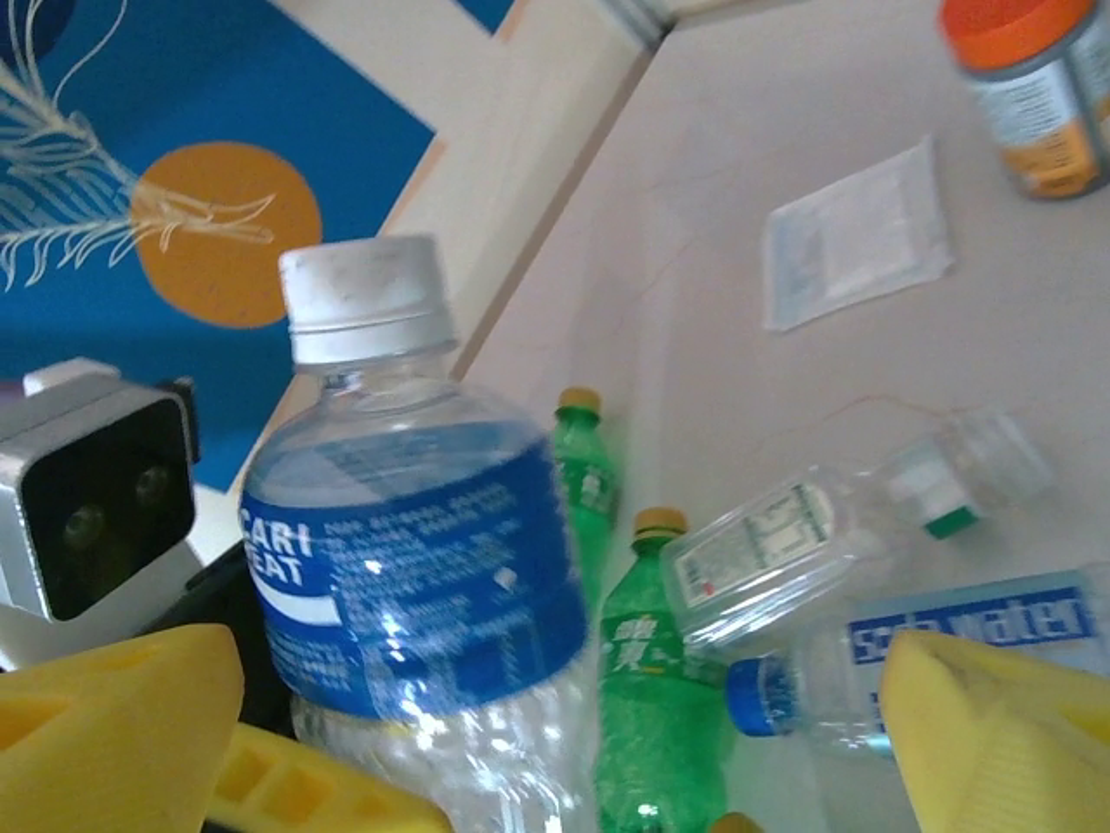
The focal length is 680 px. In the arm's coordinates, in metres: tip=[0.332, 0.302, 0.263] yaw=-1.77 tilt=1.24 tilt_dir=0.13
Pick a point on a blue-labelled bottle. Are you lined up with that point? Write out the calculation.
Blue-labelled bottle: pixel (406, 556)
Going straight down, the gripper lands at: (1051, 821)
Error right in the image ≈ -0.028 m
Error up in the image ≈ 0.021 m
Image right, in the arm's axes = (cos(yaw), sin(yaw)) = (cos(-1.77), sin(-1.77)) = (-0.198, -0.980)
Image up, in the arm's axes = (-sin(yaw), cos(yaw)) = (0.980, -0.198)
Move = error right × image right + error up × image up = -0.028 × (-0.198, -0.980) + 0.021 × (0.980, -0.198) = (0.026, 0.023) m
Target = tip + move = (0.332, 0.302) + (0.026, 0.023) = (0.358, 0.325) m
Distance to move = √(0.026² + 0.023²) = 0.035 m
Lined up (within 0.02 m)? 0.035 ≥ 0.02, so no
